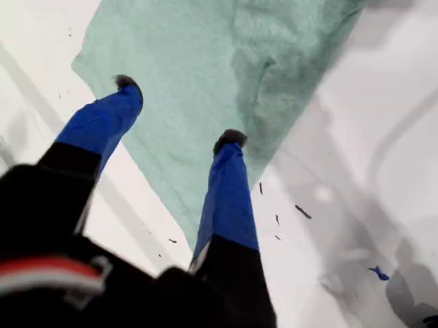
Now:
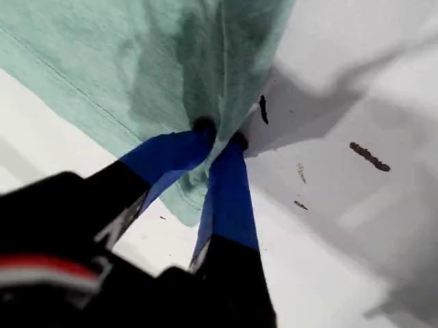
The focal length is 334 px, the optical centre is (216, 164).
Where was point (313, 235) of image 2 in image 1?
[297, 249]
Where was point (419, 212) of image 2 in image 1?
[348, 233]
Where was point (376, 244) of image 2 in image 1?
[329, 256]
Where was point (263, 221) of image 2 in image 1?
[270, 238]
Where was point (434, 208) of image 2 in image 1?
[354, 229]
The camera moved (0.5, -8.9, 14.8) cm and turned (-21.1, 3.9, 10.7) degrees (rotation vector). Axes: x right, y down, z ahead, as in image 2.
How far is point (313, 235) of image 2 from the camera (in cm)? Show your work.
Match in image 1: (297, 249)
Lens distortion: small
Without the rotation = (297, 249) rotated by (21.1, -3.9, -10.7) degrees = (275, 110)
Parallax in y = 110 - 235 = -125 px
Pixels from centre = 110 - 164 = -54 px
Depth = (focal length * move down - pixels from centre * move ahead) / parallax = (334 * (-8.9) - (-54) * 14.8) / (-125) = (-2972.6 - (-799.2)) / (-125) = -2173.4 / (-125) = 17.4 cm
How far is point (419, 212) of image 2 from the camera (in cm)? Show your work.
Match in image 1: (348, 233)
Lens distortion: small
Without the rotation = (348, 233) rotated by (21.1, -3.9, -10.7) degrees = (322, 86)
Parallax in y = 86 - 212 = -126 px
Pixels from centre = 86 - 164 = -78 px
Depth = (focal length * move down - pixels from centre * move ahead) / parallax = (334 * (-8.9) - (-78) * 14.8) / (-126) = (-2972.6 - (-1154.4)) / (-126) = -1818.2 / (-126) = 14.4 cm
